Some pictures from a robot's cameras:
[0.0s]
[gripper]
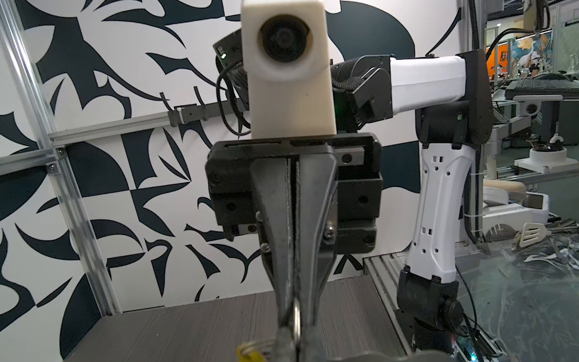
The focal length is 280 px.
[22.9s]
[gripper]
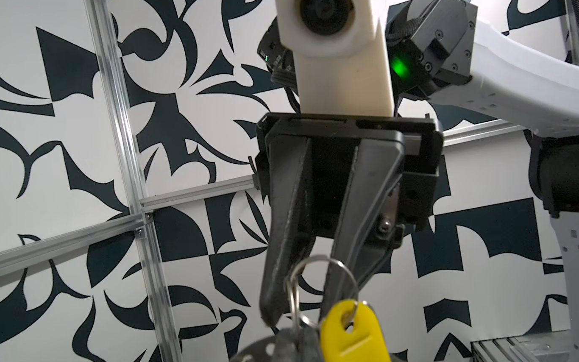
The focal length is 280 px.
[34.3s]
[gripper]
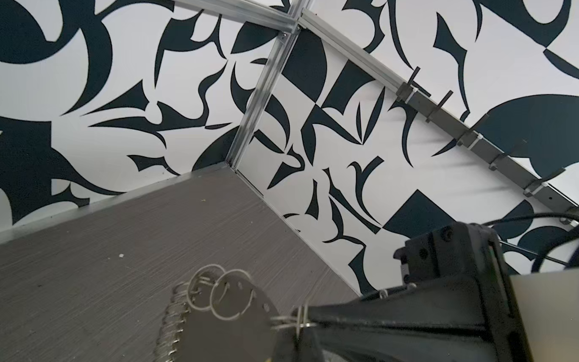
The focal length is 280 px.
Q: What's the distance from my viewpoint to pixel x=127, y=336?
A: approximately 442 millimetres
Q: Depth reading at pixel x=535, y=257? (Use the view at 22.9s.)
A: approximately 604 millimetres
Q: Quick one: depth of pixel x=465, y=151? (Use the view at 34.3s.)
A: approximately 607 millimetres
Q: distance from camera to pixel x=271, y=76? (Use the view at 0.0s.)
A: approximately 120 millimetres
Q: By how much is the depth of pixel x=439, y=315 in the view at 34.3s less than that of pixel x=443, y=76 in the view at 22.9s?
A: 113 millimetres
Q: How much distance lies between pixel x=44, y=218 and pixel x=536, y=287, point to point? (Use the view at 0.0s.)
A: approximately 1098 millimetres
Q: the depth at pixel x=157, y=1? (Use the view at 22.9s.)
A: approximately 701 millimetres
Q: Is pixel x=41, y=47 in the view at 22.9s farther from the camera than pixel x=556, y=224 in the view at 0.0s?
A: no
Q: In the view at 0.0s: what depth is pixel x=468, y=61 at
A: approximately 393 millimetres
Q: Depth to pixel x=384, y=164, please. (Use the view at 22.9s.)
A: approximately 131 millimetres
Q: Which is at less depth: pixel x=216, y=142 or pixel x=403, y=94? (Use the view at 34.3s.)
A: pixel x=403, y=94
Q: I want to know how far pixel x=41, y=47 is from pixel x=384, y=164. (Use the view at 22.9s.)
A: approximately 714 millimetres
